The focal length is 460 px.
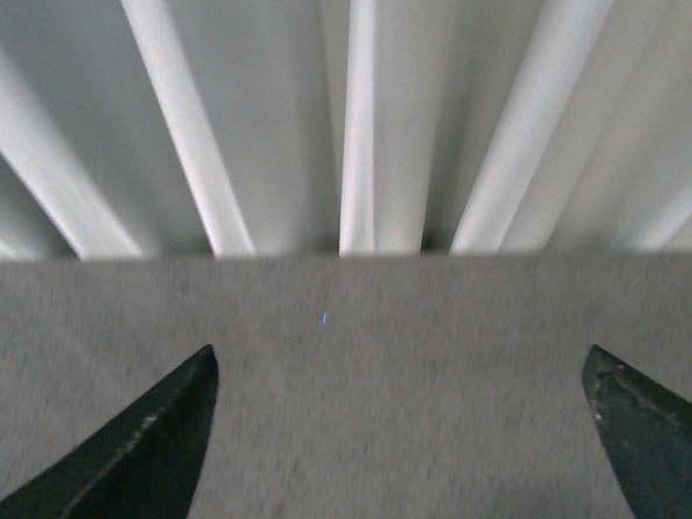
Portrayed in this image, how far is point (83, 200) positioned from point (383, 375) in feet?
1.055

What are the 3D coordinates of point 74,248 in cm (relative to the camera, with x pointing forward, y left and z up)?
(51.5, 30.2, 1.2)

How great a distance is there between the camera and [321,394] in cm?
39.7

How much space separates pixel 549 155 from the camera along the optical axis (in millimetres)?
380

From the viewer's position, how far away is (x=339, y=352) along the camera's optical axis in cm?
42.3

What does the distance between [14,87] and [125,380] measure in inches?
9.74

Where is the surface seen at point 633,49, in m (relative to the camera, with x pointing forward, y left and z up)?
(0.312, -0.197, 0.144)

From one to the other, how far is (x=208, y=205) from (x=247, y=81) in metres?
0.135

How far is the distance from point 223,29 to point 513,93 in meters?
0.213

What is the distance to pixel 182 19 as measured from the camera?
287 millimetres

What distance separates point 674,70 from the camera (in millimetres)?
350

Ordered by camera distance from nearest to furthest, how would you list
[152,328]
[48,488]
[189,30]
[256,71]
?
[48,488] < [189,30] < [256,71] < [152,328]

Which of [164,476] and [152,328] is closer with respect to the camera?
[164,476]

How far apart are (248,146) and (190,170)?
58 millimetres

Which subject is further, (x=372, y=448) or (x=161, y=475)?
(x=372, y=448)

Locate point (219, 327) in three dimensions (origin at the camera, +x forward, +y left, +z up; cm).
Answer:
(44.5, 12.2, -6.5)

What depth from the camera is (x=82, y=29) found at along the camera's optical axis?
0.343 metres

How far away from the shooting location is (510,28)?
331 millimetres

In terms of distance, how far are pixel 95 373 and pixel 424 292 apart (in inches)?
12.47

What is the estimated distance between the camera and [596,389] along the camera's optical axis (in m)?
0.093

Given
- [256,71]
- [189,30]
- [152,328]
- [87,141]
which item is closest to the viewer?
[189,30]

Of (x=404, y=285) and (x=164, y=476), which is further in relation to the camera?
(x=404, y=285)

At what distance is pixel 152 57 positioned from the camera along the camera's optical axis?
30.9 centimetres
